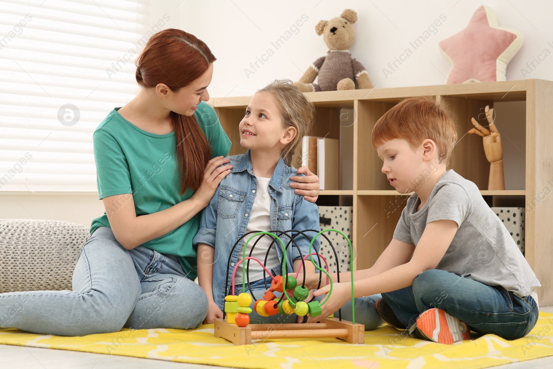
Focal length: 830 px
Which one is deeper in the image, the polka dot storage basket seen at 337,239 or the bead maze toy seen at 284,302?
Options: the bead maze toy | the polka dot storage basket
the polka dot storage basket
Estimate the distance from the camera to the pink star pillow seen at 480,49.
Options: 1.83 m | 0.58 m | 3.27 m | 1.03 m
3.27 m
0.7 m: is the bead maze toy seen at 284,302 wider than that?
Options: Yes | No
No
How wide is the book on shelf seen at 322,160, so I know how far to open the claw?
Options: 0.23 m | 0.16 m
0.16 m
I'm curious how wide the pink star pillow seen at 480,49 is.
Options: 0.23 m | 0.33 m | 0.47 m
0.33 m
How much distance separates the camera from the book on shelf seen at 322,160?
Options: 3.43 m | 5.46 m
3.43 m
